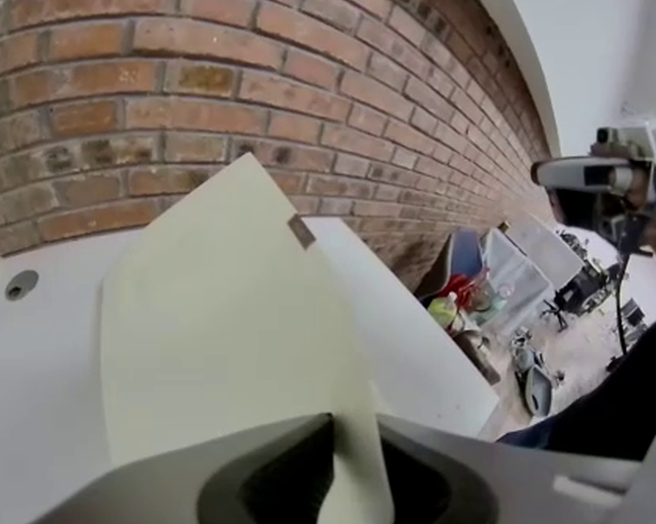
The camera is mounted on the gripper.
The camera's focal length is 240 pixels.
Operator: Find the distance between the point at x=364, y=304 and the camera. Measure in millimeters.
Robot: 430 mm
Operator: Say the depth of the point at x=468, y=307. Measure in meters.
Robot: 0.998 m
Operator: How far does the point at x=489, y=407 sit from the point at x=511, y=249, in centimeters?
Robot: 147.7 cm
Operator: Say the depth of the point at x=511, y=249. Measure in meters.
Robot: 1.383 m
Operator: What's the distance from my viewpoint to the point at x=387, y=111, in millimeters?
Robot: 529 mm
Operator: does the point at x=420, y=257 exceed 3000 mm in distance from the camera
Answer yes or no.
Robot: no
